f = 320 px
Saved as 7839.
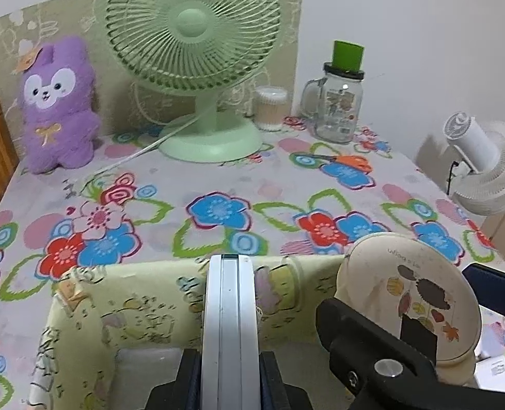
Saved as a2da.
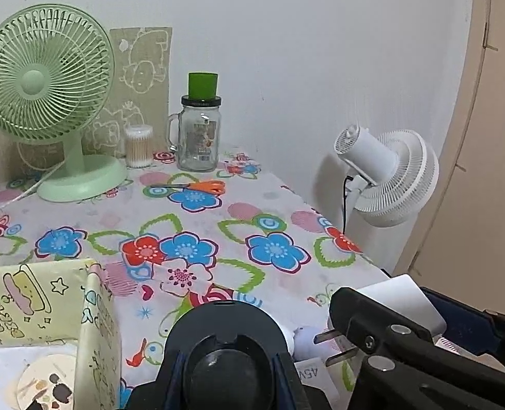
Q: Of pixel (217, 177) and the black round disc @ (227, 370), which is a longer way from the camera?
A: pixel (217, 177)
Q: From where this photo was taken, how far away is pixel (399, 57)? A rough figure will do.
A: 86 cm
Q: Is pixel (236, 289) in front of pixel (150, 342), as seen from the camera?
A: no
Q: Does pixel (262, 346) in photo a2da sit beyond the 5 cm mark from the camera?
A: yes
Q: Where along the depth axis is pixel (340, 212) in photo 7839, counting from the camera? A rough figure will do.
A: 40 cm
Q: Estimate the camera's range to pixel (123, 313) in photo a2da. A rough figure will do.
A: 28 cm
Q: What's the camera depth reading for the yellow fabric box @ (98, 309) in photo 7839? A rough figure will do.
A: 18 cm
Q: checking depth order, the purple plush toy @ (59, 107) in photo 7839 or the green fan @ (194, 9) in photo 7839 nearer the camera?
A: the green fan
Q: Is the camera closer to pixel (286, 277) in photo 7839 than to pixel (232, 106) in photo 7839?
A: yes
